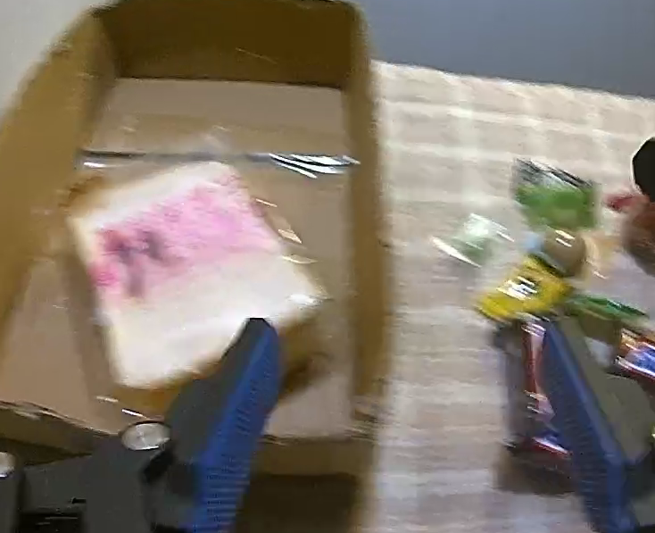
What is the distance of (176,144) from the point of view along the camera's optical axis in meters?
0.297

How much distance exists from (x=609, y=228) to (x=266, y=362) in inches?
9.55

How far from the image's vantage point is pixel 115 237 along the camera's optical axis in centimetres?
20.8

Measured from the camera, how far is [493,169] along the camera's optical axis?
0.306 meters

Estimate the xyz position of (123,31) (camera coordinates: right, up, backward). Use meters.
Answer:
(-0.136, 0.144, -0.314)

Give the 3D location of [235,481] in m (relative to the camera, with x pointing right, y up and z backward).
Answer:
(-0.017, -0.038, -0.091)

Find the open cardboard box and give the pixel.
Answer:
[363,148]

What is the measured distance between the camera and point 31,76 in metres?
0.238

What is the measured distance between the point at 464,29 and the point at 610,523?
30.68 inches

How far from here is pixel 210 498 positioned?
0.079 meters

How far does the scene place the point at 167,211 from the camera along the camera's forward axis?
0.215m

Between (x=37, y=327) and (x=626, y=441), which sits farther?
(x=37, y=327)

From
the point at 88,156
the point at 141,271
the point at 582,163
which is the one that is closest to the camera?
the point at 141,271

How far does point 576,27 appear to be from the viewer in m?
0.704

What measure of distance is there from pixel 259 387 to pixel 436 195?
0.677 feet

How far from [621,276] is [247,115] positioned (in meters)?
0.232

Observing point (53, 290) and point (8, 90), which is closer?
point (53, 290)

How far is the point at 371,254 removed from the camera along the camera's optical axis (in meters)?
0.212
